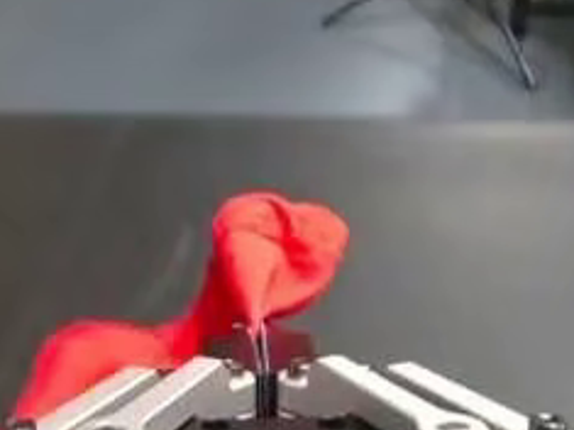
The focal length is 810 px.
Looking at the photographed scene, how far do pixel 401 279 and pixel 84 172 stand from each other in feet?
0.531

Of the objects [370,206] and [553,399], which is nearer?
[553,399]

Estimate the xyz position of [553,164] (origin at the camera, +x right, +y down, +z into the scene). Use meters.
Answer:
(0.115, -0.023, 0.362)

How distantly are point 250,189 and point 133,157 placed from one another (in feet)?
0.215

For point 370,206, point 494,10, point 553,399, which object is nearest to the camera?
point 553,399

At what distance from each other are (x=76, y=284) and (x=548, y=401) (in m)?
0.177

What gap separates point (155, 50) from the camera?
7.447 ft

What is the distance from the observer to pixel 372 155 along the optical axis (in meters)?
0.375

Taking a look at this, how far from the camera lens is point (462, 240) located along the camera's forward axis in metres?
0.327

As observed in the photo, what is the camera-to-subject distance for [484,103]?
189.0 centimetres

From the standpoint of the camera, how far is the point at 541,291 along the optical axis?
30.4 centimetres

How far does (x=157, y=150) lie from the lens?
38.9cm

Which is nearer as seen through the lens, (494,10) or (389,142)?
(389,142)

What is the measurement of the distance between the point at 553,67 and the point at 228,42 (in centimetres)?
86.4

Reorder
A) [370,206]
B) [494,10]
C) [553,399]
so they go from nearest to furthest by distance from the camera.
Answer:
[553,399] < [370,206] < [494,10]

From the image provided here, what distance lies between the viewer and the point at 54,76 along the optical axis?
86.30 inches

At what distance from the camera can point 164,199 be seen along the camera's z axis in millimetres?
359

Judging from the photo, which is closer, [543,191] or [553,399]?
[553,399]

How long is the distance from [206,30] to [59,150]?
1.998 m

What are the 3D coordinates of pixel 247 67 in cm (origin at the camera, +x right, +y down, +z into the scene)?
(-10.9, -39.9, 214.0)

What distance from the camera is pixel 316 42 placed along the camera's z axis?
86.79 inches

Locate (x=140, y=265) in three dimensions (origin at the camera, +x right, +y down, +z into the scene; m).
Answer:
(-0.060, 0.020, 0.327)

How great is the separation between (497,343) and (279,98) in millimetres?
1736
